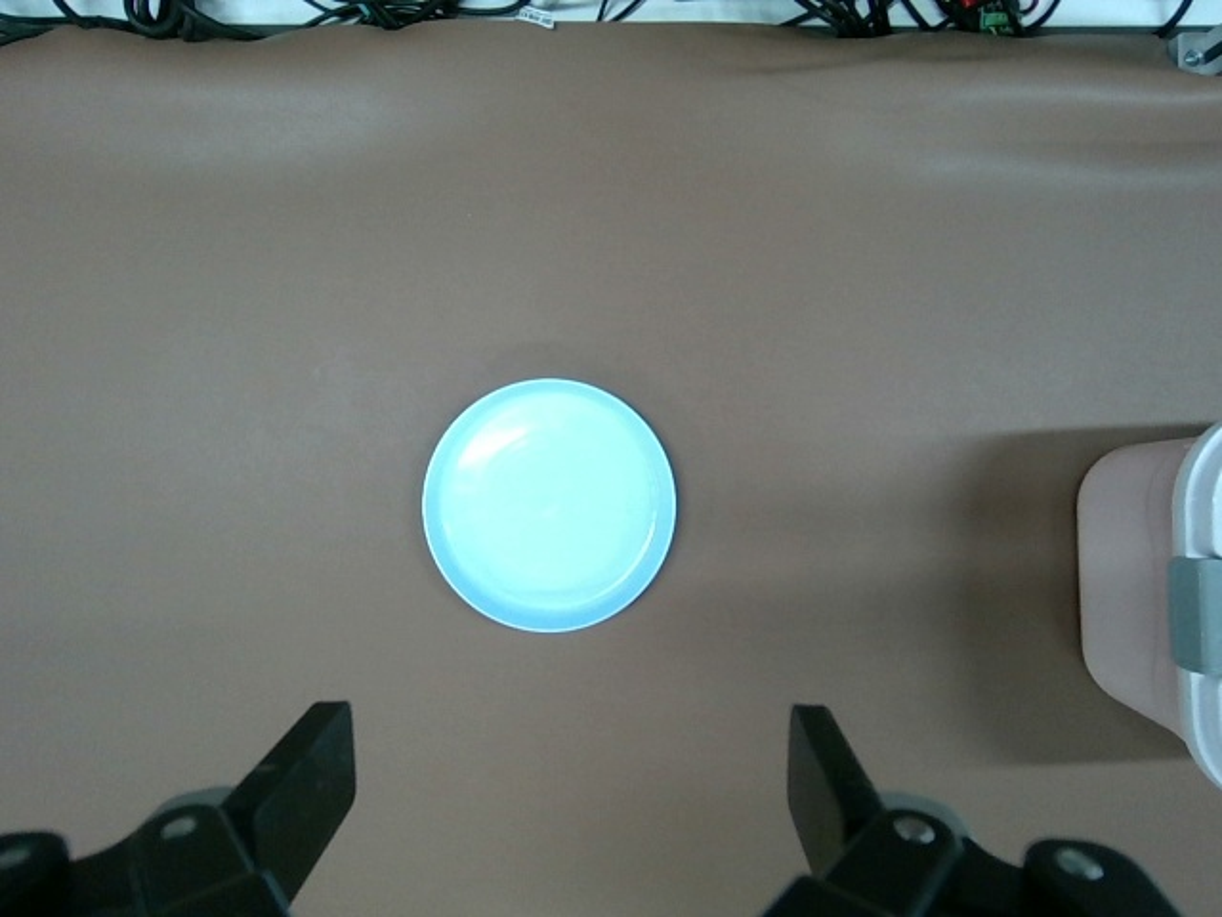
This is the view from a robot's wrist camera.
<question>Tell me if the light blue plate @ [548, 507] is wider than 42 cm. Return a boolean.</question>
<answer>False</answer>
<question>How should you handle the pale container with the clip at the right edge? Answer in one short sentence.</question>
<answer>Grip it gently by its sides and keep it level so nothing inside spills.</answer>
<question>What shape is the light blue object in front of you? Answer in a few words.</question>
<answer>Round, like a disc</answer>
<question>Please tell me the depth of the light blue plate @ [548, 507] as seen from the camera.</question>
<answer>55.7 cm</answer>
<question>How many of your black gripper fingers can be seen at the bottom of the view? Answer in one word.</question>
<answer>Two</answer>
